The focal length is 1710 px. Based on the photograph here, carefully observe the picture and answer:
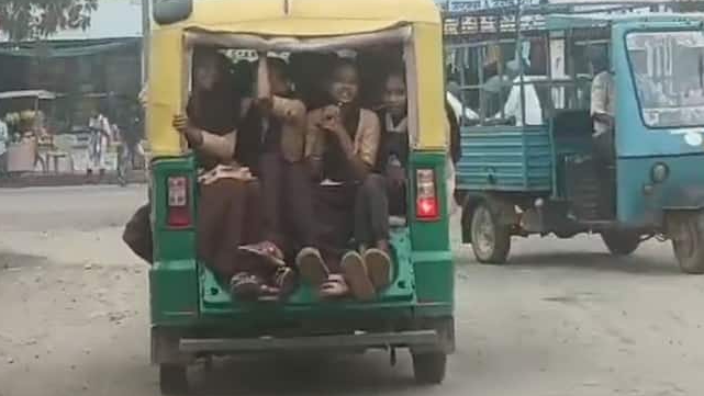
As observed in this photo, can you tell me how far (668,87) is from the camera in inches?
631

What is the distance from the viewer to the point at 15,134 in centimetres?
4083

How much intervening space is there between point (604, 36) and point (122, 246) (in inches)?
295

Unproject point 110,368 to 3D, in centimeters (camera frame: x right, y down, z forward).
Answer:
(-160, 113, 1132)

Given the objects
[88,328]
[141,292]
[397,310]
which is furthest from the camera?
[141,292]

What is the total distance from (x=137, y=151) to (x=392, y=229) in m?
31.0

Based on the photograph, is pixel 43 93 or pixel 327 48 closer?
pixel 327 48

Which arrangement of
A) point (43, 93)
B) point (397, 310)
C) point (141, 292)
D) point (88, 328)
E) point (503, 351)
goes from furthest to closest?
1. point (43, 93)
2. point (141, 292)
3. point (88, 328)
4. point (503, 351)
5. point (397, 310)

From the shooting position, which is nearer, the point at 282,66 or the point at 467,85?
the point at 282,66

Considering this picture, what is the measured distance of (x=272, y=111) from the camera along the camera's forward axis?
1015 cm

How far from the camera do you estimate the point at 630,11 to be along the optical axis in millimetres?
18155

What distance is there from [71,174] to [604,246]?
24209mm

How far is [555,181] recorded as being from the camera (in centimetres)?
1677

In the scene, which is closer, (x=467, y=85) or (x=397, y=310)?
(x=397, y=310)

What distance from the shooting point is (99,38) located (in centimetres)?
4312

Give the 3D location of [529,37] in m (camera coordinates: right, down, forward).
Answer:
(1.82, -1.64, 17.43)

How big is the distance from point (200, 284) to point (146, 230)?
109cm

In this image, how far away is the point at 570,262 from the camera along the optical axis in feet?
57.6

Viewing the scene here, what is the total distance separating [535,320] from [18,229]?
545 inches

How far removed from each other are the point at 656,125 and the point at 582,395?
6585mm

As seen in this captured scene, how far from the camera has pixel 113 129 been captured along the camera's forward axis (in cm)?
4058

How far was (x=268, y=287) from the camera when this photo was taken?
30.9 feet

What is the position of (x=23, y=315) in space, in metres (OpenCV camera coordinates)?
(-2.78, 0.99, 14.47)
